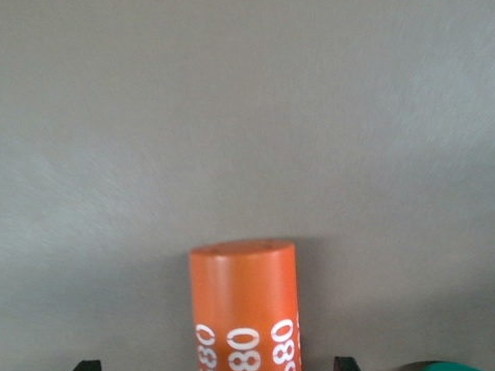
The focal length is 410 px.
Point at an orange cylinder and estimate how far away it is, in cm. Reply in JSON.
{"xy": [246, 353], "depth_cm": 16.0}
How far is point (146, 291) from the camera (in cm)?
20.1
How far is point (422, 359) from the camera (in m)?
0.19
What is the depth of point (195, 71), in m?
0.19
